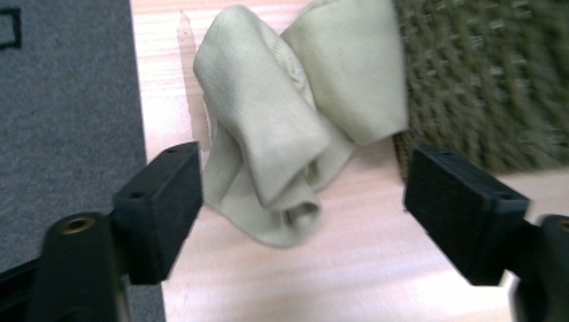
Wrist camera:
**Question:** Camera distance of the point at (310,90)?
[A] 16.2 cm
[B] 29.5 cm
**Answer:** [A]

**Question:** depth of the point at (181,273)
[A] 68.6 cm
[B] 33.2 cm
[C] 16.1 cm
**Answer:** [C]

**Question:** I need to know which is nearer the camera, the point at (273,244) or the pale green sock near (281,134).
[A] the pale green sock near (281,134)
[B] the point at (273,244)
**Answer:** [A]

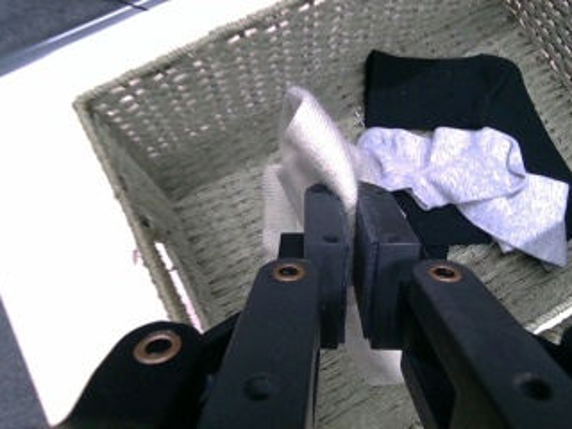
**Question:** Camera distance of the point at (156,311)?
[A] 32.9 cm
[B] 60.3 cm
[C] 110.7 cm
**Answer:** [A]

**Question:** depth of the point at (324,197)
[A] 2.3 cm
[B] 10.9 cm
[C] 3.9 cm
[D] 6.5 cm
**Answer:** [B]

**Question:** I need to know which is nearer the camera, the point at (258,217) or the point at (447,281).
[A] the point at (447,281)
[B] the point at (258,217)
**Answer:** [A]

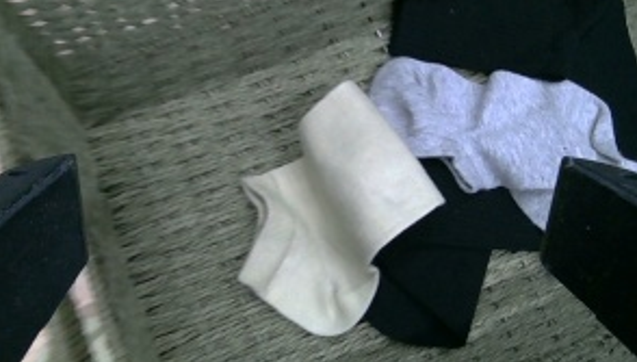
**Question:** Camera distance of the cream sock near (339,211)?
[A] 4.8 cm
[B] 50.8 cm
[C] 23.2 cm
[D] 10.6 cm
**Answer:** [C]

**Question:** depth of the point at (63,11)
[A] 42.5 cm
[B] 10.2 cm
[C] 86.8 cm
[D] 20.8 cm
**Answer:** [D]

